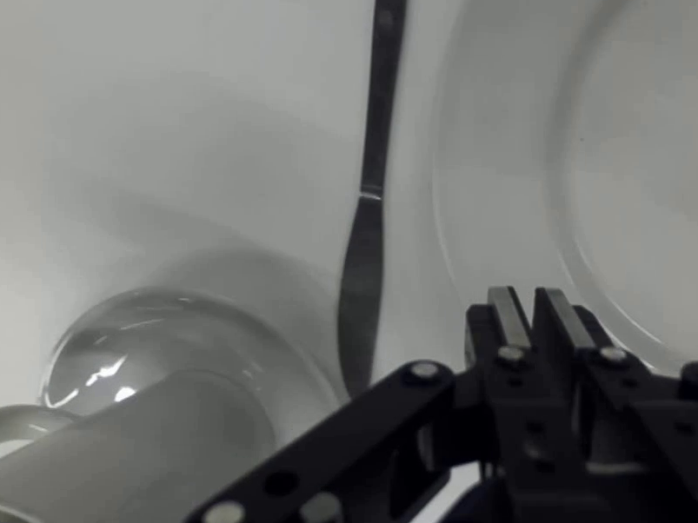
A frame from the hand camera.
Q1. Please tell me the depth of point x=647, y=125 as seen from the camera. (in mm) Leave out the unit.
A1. 199

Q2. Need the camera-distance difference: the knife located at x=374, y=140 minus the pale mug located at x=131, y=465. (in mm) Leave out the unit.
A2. 38

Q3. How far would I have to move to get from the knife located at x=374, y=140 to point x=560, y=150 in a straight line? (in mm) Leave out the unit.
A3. 70

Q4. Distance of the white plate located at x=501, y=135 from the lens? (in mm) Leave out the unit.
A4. 206

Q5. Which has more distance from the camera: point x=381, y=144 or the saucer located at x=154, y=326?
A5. saucer located at x=154, y=326

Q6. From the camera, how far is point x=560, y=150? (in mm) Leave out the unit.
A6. 207

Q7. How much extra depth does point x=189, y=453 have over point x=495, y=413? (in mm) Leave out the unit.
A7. 116

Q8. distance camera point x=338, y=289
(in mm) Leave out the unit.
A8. 248

